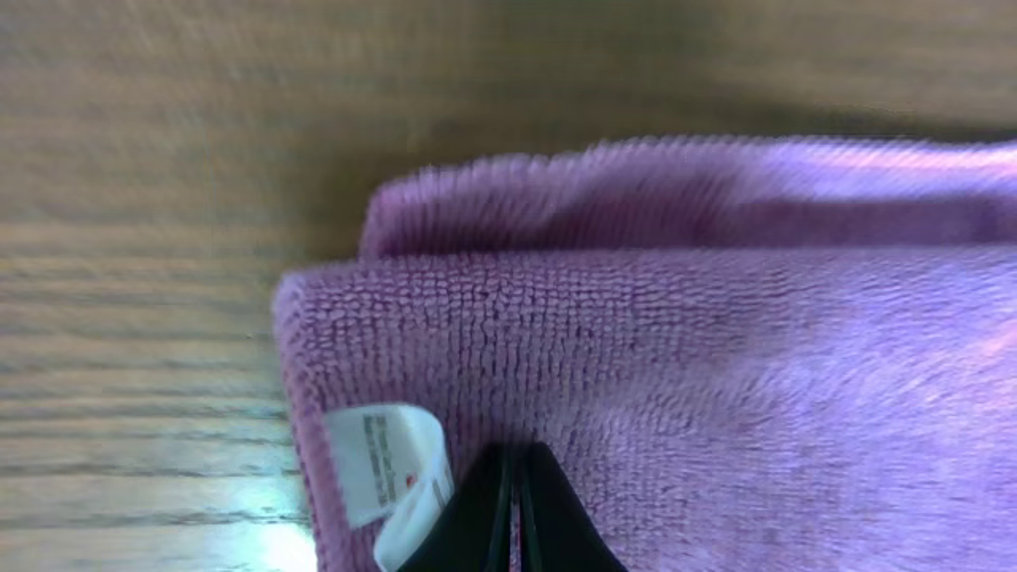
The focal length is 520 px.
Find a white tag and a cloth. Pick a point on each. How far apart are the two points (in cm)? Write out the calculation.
White tag: at (390, 458), depth ≈ 8.2 cm
Cloth: at (711, 310), depth ≈ 8.6 cm
Offset in the image plane ≈ 5.7 cm
Depth offset = 8.6 - 8.2 = 0.4 cm
Straight-line distance = sqrt(offset in the image plane^2 + depth offset^2) = sqrt(5.7^2 + 0.4^2) = 5.7 cm
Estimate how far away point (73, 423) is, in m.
0.094
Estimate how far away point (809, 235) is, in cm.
10.0
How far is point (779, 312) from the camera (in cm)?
8.9
